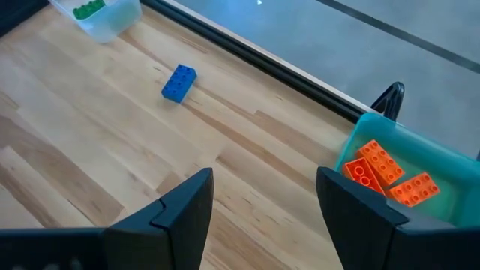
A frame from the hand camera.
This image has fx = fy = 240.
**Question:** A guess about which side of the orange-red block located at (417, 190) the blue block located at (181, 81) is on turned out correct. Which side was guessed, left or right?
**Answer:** Left.

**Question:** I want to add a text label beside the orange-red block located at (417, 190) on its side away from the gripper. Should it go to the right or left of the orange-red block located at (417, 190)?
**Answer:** Right.

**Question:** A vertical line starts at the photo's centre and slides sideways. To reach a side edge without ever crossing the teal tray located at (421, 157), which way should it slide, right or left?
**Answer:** Left.

